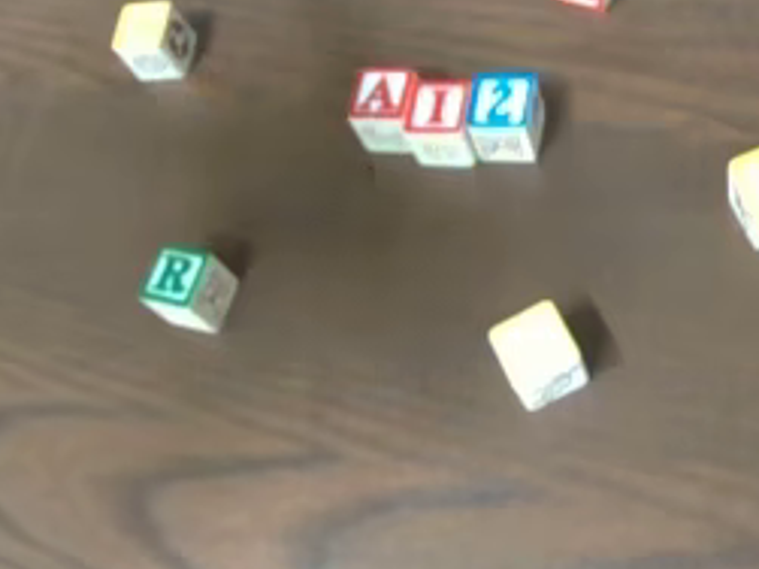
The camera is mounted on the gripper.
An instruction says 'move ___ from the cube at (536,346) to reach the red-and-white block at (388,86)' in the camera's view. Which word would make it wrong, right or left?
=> right
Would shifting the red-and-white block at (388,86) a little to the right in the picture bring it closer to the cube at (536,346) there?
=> yes
